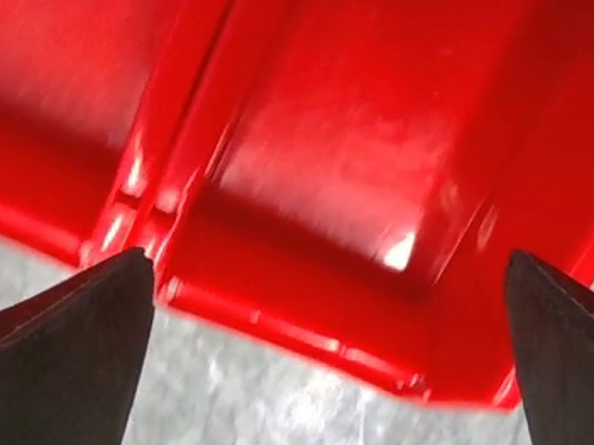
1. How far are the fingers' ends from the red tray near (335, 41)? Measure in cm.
It measures 11.0 centimeters.
